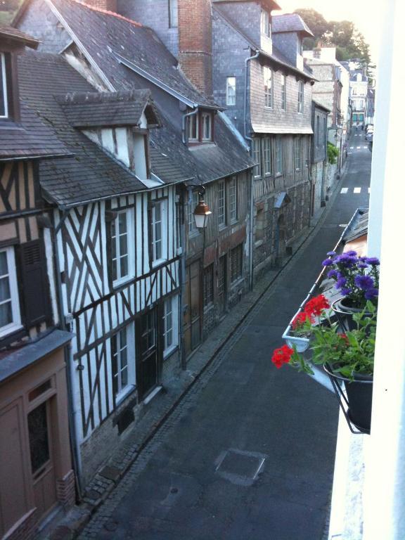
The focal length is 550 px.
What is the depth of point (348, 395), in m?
3.098
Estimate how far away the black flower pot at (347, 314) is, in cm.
393.2
